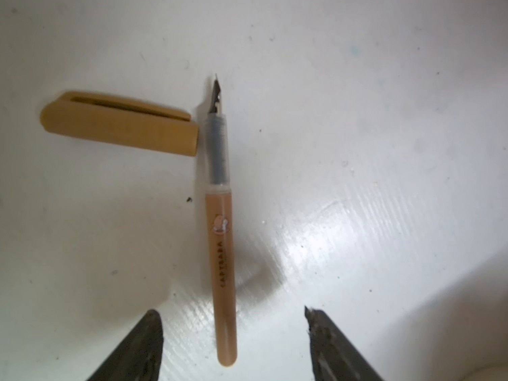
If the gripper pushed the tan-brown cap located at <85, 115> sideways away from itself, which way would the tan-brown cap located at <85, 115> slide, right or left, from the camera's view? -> left
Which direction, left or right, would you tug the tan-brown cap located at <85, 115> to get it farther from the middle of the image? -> left
